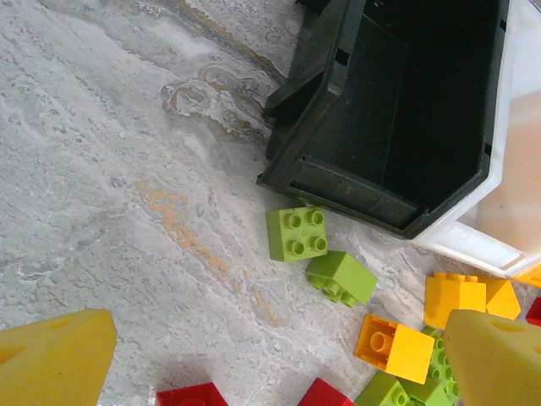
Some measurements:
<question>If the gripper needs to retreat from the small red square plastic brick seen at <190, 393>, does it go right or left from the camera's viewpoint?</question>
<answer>Right</answer>
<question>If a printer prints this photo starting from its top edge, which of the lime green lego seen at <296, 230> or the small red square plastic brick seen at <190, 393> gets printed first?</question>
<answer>The lime green lego</answer>
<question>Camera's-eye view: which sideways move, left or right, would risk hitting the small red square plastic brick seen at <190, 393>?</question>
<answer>Left</answer>
